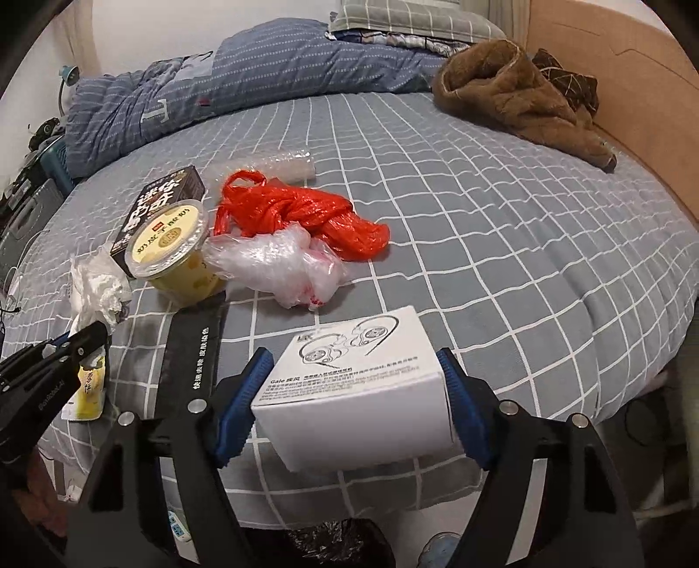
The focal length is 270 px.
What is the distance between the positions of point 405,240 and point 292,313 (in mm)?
125

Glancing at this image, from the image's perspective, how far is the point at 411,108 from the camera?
0.560m

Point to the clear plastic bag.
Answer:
(280,267)

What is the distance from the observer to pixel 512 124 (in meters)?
0.432

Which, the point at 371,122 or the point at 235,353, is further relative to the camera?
the point at 371,122

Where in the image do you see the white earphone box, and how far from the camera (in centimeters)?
[350, 380], 8.5 centimeters

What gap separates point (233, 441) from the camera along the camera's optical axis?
2.53 inches

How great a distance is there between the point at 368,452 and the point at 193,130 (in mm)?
917

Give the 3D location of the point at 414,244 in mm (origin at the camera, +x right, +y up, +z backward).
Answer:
(55, 37, -247)

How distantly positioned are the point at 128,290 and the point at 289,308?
0.720 ft

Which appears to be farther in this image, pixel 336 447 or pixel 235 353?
pixel 235 353

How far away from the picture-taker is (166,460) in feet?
0.420

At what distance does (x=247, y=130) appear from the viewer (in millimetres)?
534

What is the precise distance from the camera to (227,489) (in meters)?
0.125

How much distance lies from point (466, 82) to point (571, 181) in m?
0.355

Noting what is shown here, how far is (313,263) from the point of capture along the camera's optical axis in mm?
175

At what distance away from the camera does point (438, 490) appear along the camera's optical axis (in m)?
0.132

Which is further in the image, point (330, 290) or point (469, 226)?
point (469, 226)

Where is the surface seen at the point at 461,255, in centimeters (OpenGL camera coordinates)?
(9.9, 2.7, -23.7)
